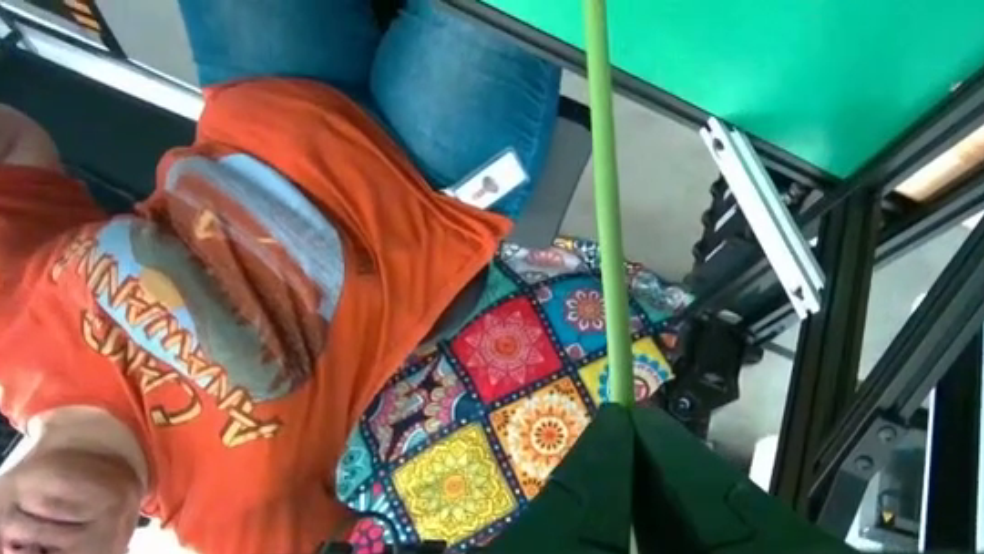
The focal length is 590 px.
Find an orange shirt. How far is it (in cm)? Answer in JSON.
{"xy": [219, 316], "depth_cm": 72.3}
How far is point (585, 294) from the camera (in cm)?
271.0
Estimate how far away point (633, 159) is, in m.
2.230
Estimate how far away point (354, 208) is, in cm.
74.4
